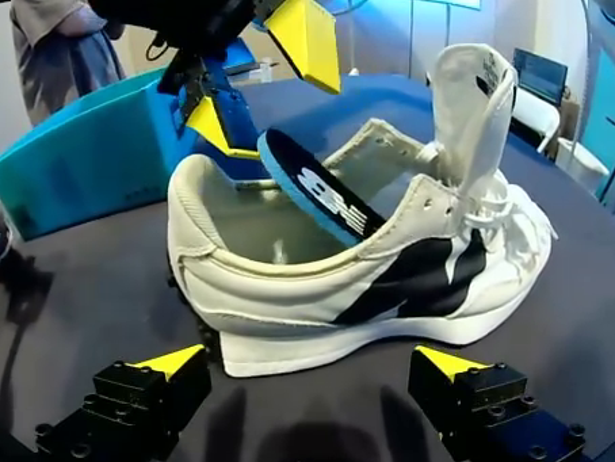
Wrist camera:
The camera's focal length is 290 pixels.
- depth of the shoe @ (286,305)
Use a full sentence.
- In camera coordinates, the shoe @ (286,305) has a depth of 12.4 centimeters.
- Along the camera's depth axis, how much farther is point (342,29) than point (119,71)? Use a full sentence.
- In this image, point (342,29) is behind point (119,71) by roughly 107.3 centimeters.
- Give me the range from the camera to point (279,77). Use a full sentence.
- In this image, the depth of point (279,77) is roughly 204.8 centimeters.
